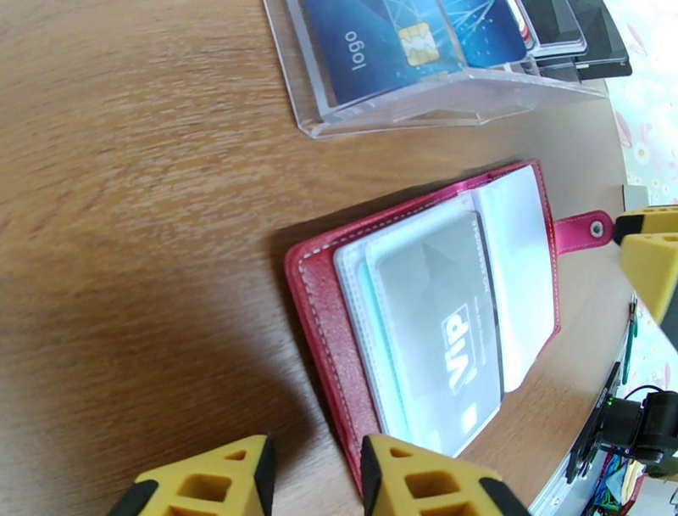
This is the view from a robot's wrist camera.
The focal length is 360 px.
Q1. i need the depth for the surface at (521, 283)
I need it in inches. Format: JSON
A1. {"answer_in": 5.8}

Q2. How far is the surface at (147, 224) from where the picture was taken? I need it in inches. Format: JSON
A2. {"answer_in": 2.9}

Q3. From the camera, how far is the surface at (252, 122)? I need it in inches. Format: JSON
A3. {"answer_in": 3.4}

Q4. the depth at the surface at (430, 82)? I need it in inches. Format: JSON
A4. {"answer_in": 2.8}

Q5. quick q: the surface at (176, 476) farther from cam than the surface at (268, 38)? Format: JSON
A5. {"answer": false}

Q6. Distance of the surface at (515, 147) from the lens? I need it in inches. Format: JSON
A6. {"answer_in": 6.1}

